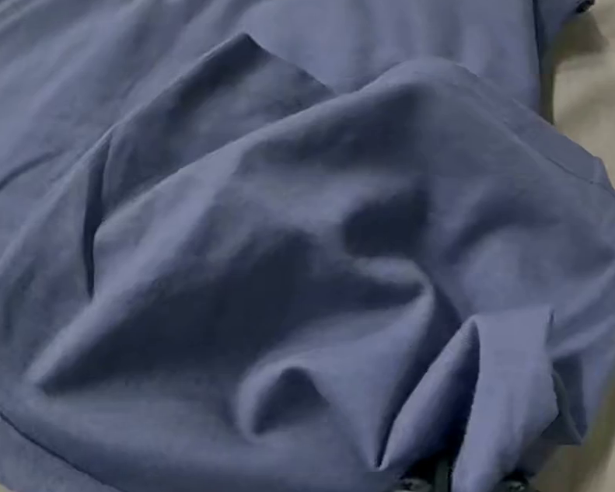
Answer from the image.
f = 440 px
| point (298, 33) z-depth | 17.5 cm. |
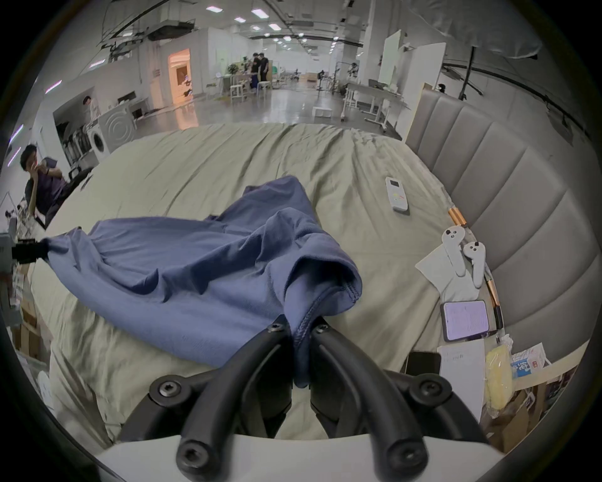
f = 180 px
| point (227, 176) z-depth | 43.5 cm. |
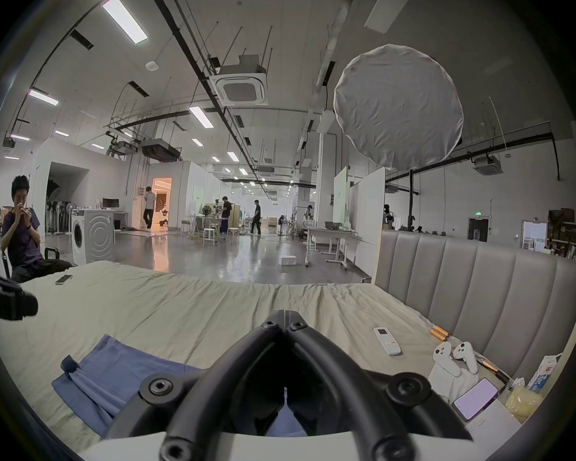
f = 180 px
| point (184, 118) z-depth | 525.7 cm. |
